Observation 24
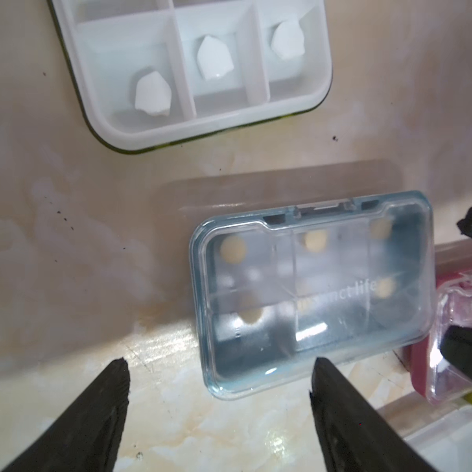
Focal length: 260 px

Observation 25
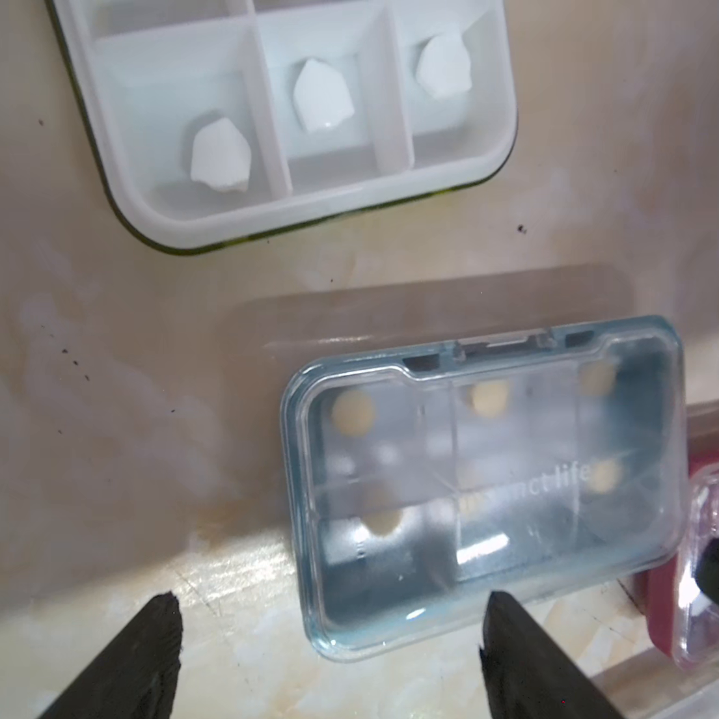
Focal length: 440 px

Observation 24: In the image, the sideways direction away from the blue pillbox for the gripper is left.
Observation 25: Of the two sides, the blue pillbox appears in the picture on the right.
